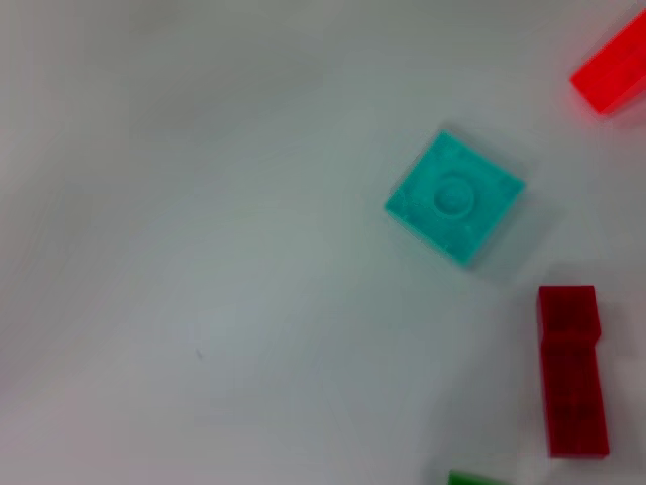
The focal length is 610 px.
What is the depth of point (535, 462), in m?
0.187
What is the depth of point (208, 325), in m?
0.212
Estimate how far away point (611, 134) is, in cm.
20.0
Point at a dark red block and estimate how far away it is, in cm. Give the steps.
Position in the image: (568, 315)
Edge pixels: (569, 286), (569, 342)
Apparent size = 342 - 286 = 56 px
Actual size ≈ 1.7 cm
Distance = focal length · actual size / apparent size = 610 · 1.7 / 56 = 18.5 cm
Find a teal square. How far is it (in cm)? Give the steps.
Position in the image: (456, 194)
Edge pixels: (413, 168), (495, 226)
Apparent size = √((495 - 413)² + (226 - 168)²) = 100 px
Actual size ≈ 3.3 cm
Distance = focal length · actual size / apparent size = 610 · 3.3 / 100 = 20.1 cm
